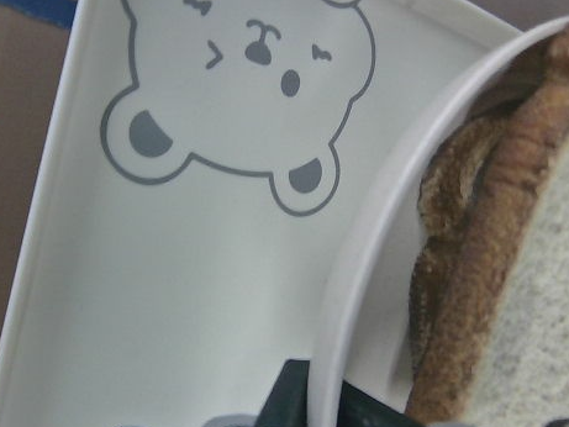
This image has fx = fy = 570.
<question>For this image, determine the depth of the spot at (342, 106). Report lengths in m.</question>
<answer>The camera is 0.223 meters from the spot at (342, 106).</answer>
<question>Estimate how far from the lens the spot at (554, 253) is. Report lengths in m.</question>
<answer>0.147 meters from the camera.</answer>
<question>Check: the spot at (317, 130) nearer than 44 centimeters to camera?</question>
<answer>Yes</answer>
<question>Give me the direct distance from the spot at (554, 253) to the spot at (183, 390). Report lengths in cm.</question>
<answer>Straight line: 13.3 centimeters.</answer>
